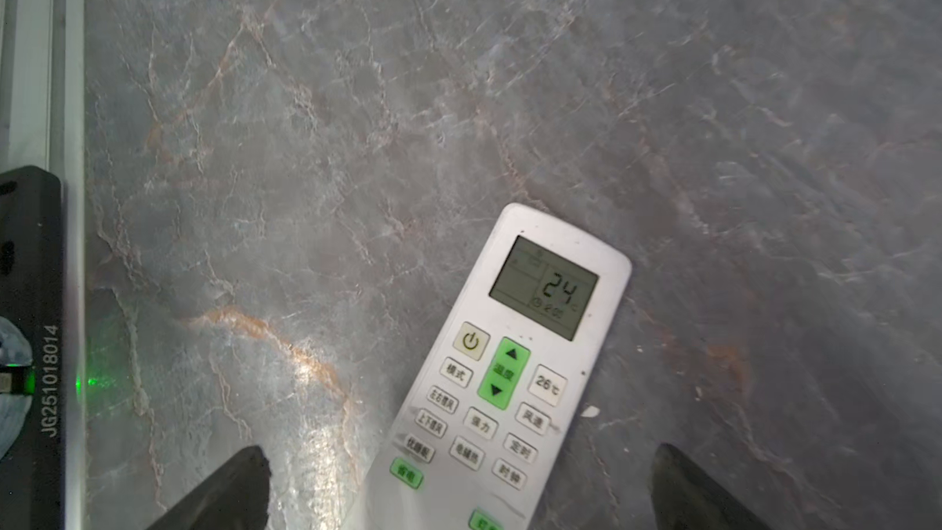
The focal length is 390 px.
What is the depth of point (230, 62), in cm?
21.3
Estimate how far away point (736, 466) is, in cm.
14.3
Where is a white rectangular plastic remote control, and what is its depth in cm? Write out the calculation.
Location: (462, 466)
Edge pixels: (423, 365), (566, 430)
Size in pixels = sqrt((566 - 423)^2 + (430 - 365)^2) = 157 px
True size: about 5.6 cm
Distance = focal length * true size / size in pixels = 390 * 5.6 / 157 = 13.9 cm
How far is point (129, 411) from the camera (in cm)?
16.3
